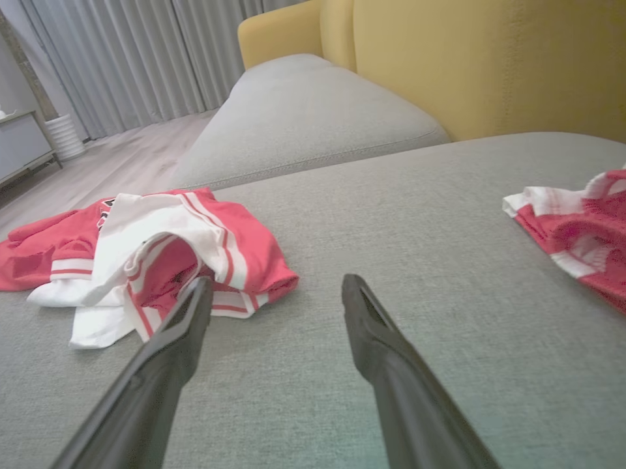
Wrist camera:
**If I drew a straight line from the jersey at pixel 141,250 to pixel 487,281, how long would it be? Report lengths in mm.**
Roughly 209mm in a straight line.

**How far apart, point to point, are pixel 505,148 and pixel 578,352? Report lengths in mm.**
They're about 287mm apart.

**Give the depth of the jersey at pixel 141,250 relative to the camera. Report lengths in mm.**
That's 180mm.

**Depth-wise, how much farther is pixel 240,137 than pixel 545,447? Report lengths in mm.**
Pixel 240,137 is 550mm farther back.

